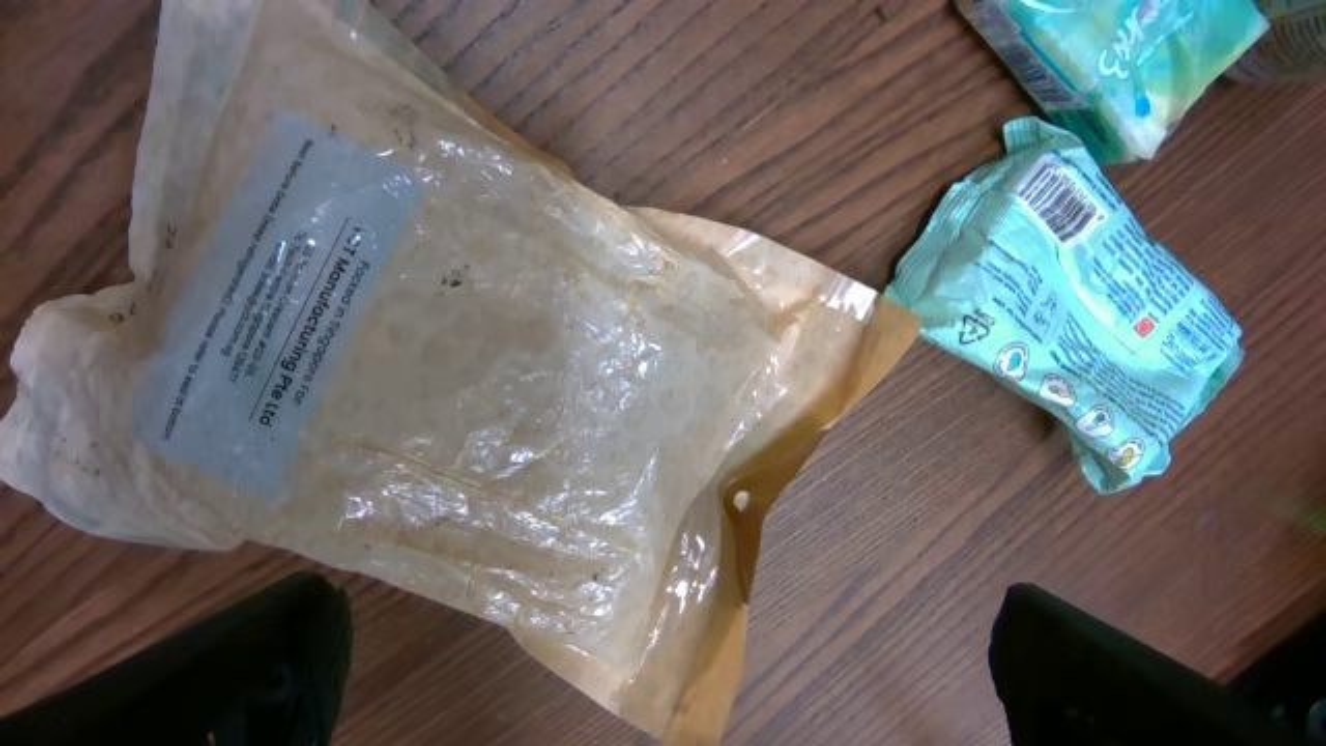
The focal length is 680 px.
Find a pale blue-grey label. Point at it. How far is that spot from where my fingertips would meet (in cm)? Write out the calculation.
Where the fingertips would meet: at (659, 613), depth ≈ 9.5 cm
Pale blue-grey label: at (301, 245), depth ≈ 14.1 cm
Forward = object depth − fingertip depth = 14.1 − 9.5 = 4.6 cm
Right of the fingertips ≈ -7.6 cm
Down from the fingertips ≈ -6.1 cm
Straight-line distance = √(forward² + right² + down²) = √(4.6² + (-7.6)² + (-6.1)²) = 10.8 cm
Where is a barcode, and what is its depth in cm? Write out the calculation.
Position in the image: (1051, 189)
Opposite edges: (1040, 220), (1078, 185)
Span in pixels = √((1078 − 1040)² + (220 − 185)²) = 52 px
Actual span ≈ 1.5 cm
Distance = focal length × actual span / span in pixels = 680 × 1.5 / 52 = 19.6 cm
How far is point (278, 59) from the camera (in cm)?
14.2
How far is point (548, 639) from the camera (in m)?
0.186
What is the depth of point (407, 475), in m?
0.157
